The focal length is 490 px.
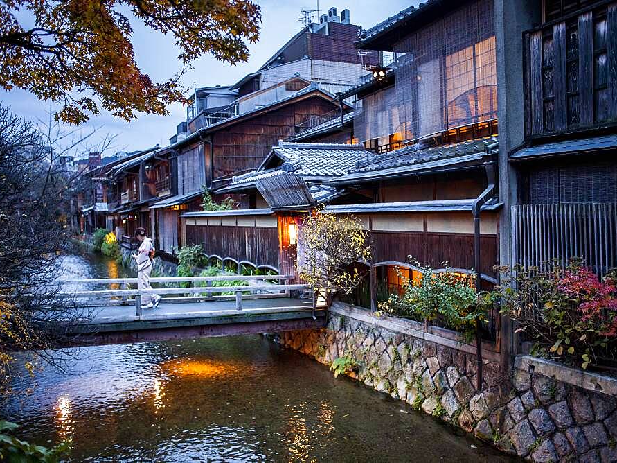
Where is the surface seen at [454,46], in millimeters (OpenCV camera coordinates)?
(3750, -4753, 12468)

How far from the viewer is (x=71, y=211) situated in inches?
650

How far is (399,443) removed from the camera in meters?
9.33

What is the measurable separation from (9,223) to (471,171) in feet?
32.7

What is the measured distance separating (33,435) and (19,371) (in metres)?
4.33

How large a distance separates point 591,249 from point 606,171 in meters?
1.36

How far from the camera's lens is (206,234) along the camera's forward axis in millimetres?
25183

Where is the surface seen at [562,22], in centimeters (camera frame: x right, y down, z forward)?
(444, -365, 847)

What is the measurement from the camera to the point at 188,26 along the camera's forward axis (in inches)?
227

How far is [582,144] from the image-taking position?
7948mm

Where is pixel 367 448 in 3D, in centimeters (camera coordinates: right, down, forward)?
(112, 412, 926)

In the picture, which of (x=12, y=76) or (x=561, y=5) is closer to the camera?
(x=12, y=76)

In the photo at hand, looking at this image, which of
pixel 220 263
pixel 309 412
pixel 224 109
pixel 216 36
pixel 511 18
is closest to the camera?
pixel 216 36

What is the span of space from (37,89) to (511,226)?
797 centimetres

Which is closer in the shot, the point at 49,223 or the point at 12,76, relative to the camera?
the point at 12,76

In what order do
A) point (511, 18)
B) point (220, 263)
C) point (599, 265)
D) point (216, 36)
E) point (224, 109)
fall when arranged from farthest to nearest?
1. point (224, 109)
2. point (220, 263)
3. point (511, 18)
4. point (599, 265)
5. point (216, 36)

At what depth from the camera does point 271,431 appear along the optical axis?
10.1 meters

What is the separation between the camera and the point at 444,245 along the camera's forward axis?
10.5 m

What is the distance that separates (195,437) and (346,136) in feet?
53.7

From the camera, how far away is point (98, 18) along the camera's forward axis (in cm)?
583

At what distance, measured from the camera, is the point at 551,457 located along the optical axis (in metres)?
7.76

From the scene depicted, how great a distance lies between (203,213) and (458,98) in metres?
15.8

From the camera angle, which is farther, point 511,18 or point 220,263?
point 220,263
